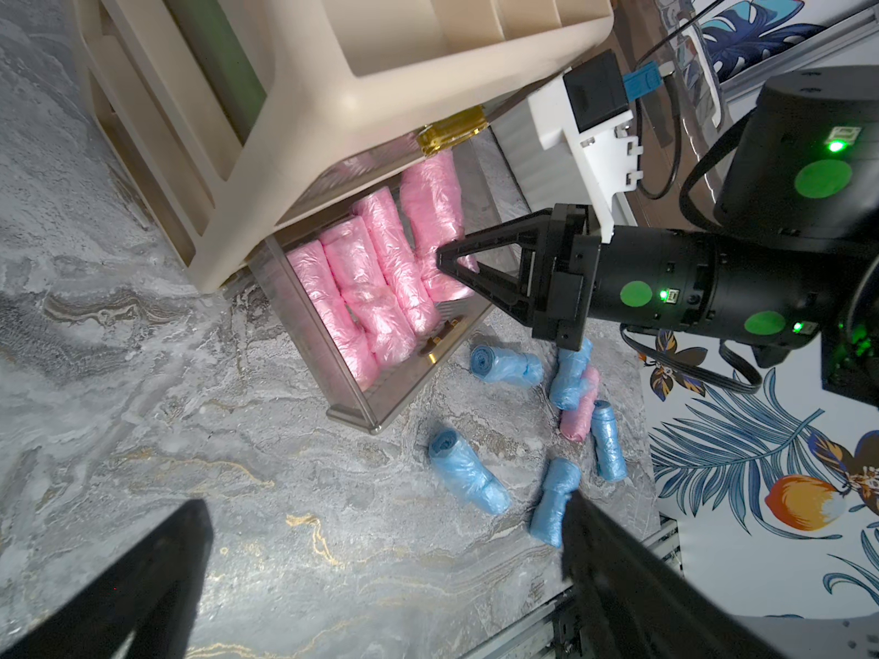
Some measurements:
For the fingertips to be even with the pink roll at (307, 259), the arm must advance 7 inches.
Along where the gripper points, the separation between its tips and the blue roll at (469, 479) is 8 inches.
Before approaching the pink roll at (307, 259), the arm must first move 2 inches left and 0 inches up.
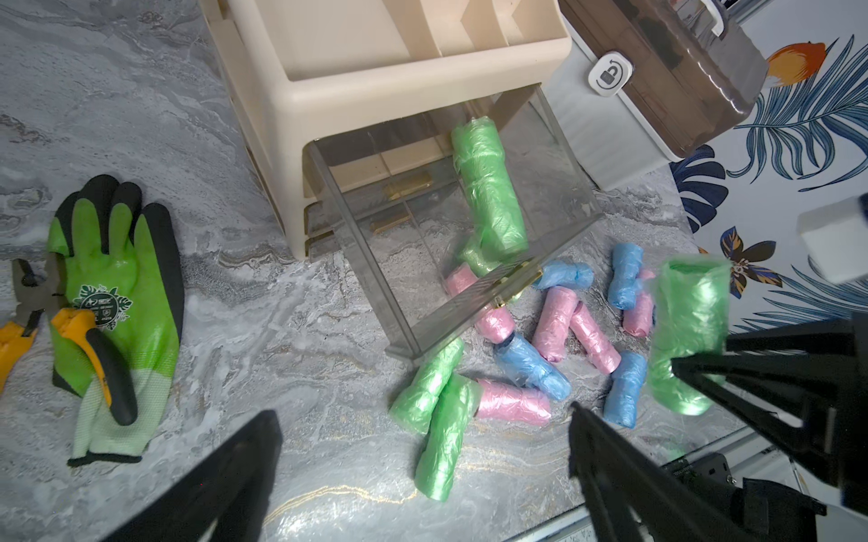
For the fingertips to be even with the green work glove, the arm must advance 8 inches.
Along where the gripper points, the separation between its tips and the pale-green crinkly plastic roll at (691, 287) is 4 inches.
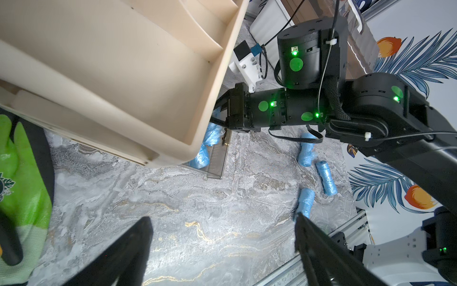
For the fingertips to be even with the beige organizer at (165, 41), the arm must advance 5 inches.
